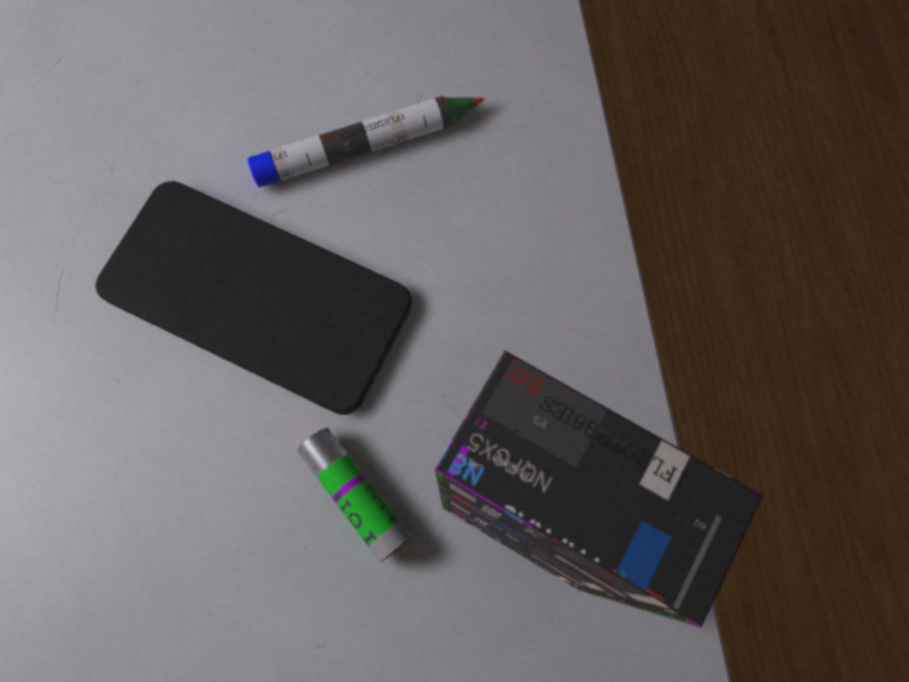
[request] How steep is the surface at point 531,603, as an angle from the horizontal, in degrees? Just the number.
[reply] 0
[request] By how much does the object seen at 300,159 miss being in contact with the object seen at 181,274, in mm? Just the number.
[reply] 16
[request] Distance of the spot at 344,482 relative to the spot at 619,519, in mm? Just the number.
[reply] 185
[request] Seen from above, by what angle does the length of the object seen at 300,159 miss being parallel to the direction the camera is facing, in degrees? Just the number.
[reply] 69
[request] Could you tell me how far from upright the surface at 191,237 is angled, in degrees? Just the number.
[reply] 90
